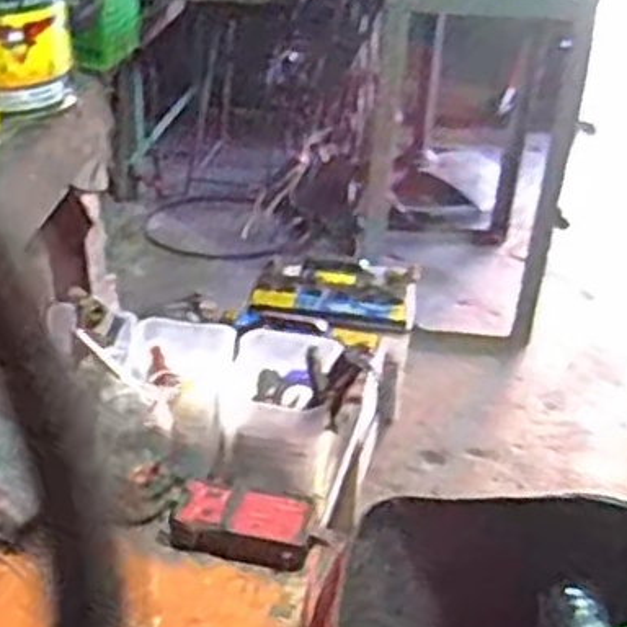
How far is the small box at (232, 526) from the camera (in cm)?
79.5
